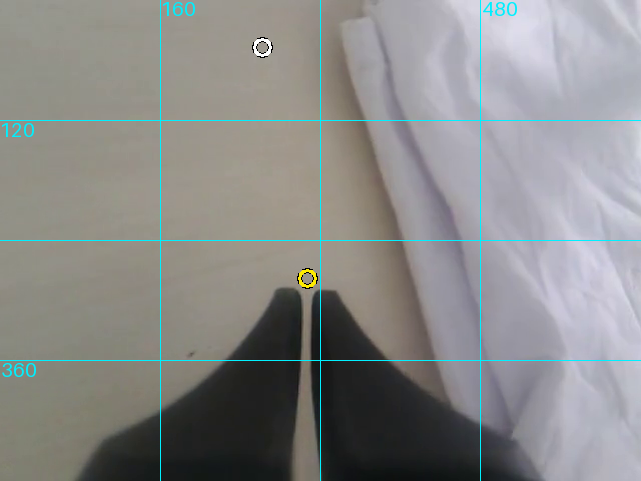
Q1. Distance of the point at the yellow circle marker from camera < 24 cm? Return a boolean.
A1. True

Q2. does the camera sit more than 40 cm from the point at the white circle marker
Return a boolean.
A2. False

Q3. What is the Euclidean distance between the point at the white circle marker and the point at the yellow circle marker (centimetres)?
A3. ~9.2 cm.

